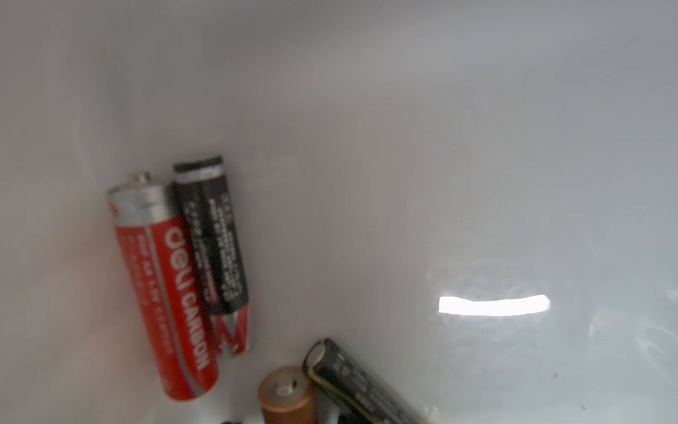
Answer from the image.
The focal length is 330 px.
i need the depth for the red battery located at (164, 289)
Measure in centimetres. Maybe 6.6 centimetres.
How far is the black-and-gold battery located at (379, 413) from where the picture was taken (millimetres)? 78 millimetres from the camera.
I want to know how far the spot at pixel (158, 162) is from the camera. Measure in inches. It's roughly 2.7 inches from the lens.
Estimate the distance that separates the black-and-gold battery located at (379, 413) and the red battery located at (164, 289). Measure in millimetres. Looks like 57 millimetres.
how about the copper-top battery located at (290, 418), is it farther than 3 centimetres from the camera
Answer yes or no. yes
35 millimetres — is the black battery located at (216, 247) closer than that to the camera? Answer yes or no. no
